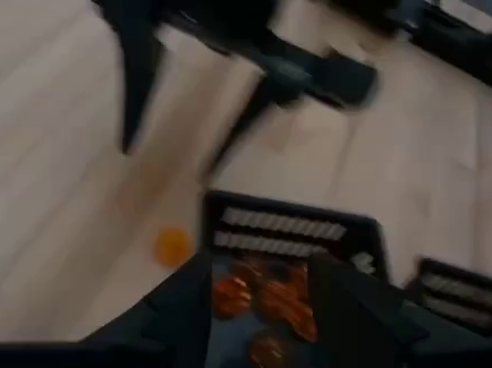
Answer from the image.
How far laterally do the gripper fingers have to travel to be aligned with the black basket at [285, 231]?
2.1 centimetres right

Still short of the black basket at [285, 231] after the jaws advance 6 centimetres straight ahead? Reply YES or NO.
YES

